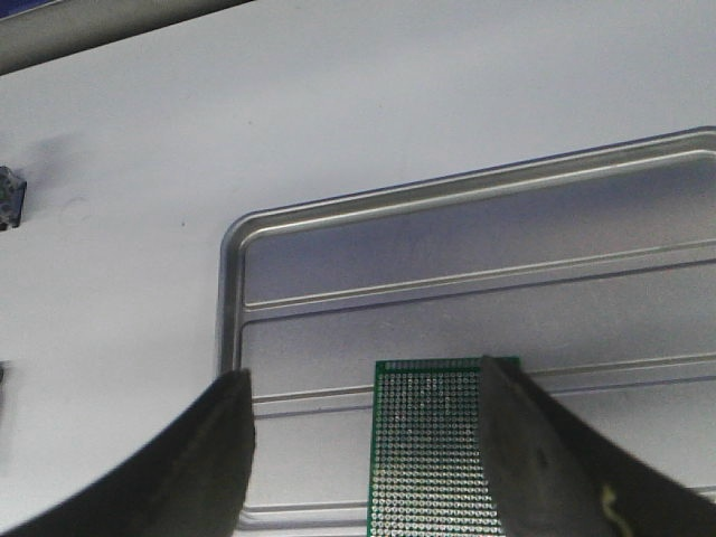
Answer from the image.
Query: Which object has the greater depth, the surface at (46, 239) or the surface at (465, 376)?
Result: the surface at (46, 239)
Query: For this image, determine the depth of the surface at (361, 124). Give it in inches. A rough figure will do.
Result: 11 inches
Query: distance from the surface at (328, 446) to the circuit board seen at (434, 449)? Give it in inches. A rough figure will do.
Result: 2 inches
Query: Find the tray. Give the pixel, then the depth in inches.
Result: (336, 241), 10 inches
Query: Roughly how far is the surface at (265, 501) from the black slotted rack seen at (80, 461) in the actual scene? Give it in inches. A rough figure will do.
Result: I can't answer that: there isn't a black slotted rack in the photo.
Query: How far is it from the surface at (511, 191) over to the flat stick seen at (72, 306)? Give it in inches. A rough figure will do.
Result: I can't tell, because I don't see any flat stick.
